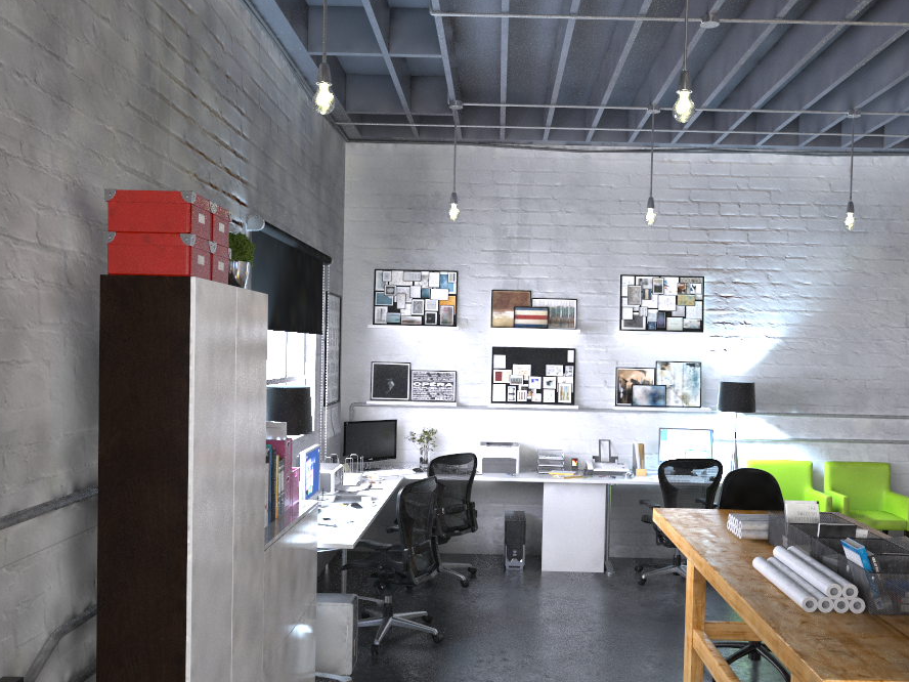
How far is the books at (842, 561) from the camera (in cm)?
371.2
